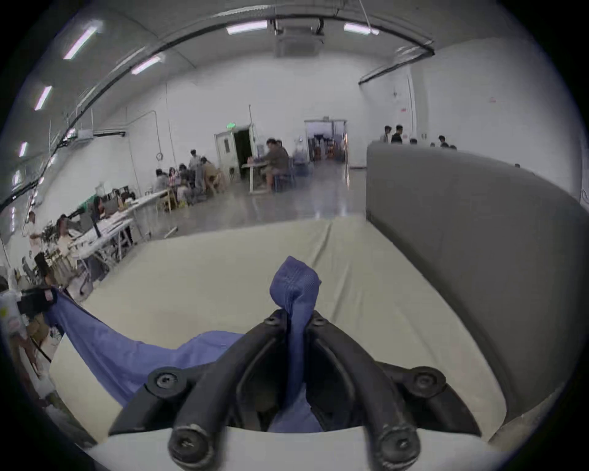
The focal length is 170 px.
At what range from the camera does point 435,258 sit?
0.54 meters

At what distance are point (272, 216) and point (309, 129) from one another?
16.545ft

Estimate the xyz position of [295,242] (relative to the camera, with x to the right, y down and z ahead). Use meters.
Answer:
(0.005, 0.040, 0.978)

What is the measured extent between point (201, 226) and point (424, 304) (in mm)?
3073

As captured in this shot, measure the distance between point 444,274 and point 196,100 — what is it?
8.12m

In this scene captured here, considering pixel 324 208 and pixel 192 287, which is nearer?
pixel 192 287

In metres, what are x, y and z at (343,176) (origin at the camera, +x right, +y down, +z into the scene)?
(1.639, -1.957, 5.445)

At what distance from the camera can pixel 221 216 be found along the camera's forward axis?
10.033 ft

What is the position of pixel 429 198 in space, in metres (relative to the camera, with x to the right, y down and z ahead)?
(0.531, -0.147, 0.542)

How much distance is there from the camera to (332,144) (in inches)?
252.41

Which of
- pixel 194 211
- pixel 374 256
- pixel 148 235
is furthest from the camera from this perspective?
pixel 194 211

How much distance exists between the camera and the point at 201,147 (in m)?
5.64

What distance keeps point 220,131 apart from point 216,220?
186.90 inches

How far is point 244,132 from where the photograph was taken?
18.618 ft

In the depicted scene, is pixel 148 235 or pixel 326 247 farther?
pixel 148 235

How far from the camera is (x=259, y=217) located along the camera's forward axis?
109.83 inches

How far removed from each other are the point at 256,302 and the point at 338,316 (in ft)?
0.99

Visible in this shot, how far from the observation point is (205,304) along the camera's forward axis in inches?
24.02

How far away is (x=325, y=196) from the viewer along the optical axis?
11.605 ft

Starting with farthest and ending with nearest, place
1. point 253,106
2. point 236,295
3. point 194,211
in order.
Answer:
point 253,106, point 194,211, point 236,295

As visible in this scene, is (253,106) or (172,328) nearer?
(172,328)

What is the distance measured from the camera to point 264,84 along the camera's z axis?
4840mm

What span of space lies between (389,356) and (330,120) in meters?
7.27
